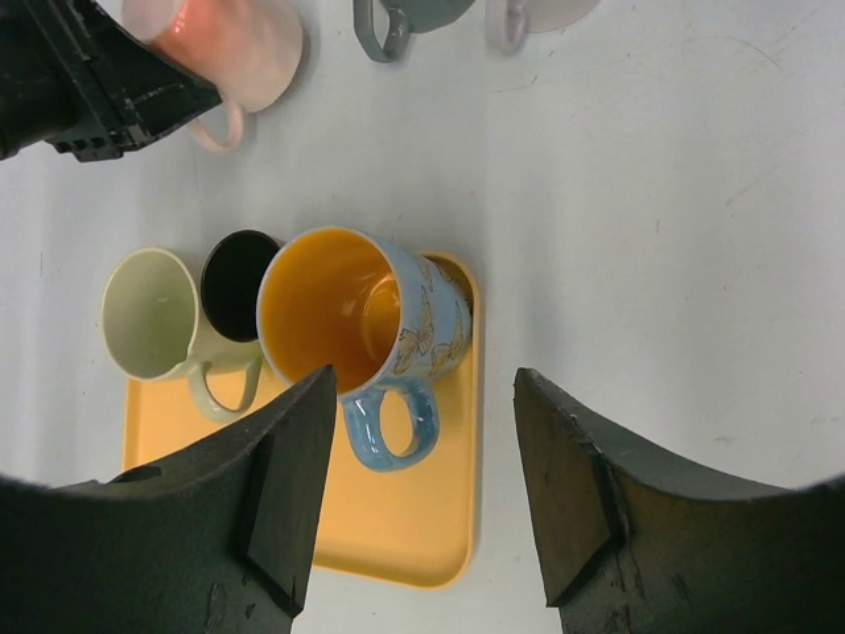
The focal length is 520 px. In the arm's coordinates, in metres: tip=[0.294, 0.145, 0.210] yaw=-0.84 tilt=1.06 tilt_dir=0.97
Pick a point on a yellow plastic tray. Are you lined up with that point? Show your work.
Yellow plastic tray: at (400, 527)
Where the gripper would land if lowered straight down: (546, 380)
Error right in the picture ≈ -0.102 m
Error up in the picture ≈ -0.100 m
Picture right, in the arm's axes = (cos(yaw), sin(yaw)) = (cos(-0.84), sin(-0.84)) = (0.667, -0.745)
Picture up, in the arm's axes = (-sin(yaw), cos(yaw)) = (0.745, 0.667)
Move = error right * picture right + error up * picture up = -0.102 * (0.667, -0.745) + (-0.100) * (0.745, 0.667) = (-0.143, 0.009) m
New position = tip + move = (0.294, 0.145) + (-0.143, 0.009) = (0.151, 0.154) m
Length of the move = sqrt((-0.143)^2 + 0.009^2) = 0.143 m
Lined up (within 0.02 m)? 0.143 >= 0.02, so no
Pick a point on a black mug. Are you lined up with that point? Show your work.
Black mug: at (436, 19)
Where the gripper would land if lowered straight down: (546, 380)
Error right in the picture ≈ -0.065 m
Error up in the picture ≈ 0.252 m
Picture right, in the arm's axes = (cos(yaw), sin(yaw)) = (cos(-0.84), sin(-0.84)) = (0.667, -0.745)
Picture up, in the arm's axes = (-sin(yaw), cos(yaw)) = (0.745, 0.667)
Move = error right * picture right + error up * picture up = -0.065 * (0.667, -0.745) + 0.252 * (0.745, 0.667) = (0.144, 0.217) m
New position = tip + move = (0.294, 0.145) + (0.144, 0.217) = (0.438, 0.362) m
Length of the move = sqrt(0.144^2 + 0.217^2) = 0.260 m
Lined up (within 0.02 m)? 0.260 >= 0.02, so no
